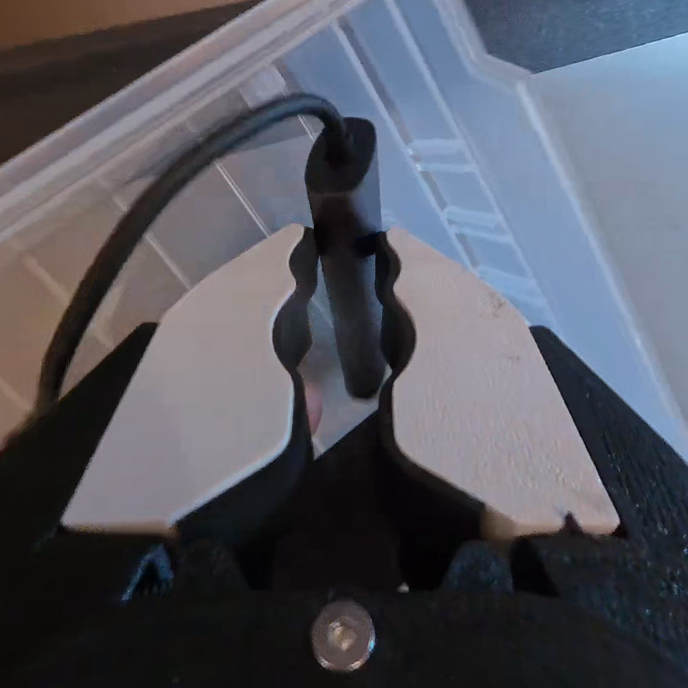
### Does the gap between the lens and point (553, 416) exceed 10 centimeters? Write 1 for yes and 0 for no.
0

### So how far away from us is point (529, 97) in this picture? (in centimeters) Digits only.
10.1

### What's the distance from my viewpoint to point (527, 350)? (in centimeters) Digits only.
9.0

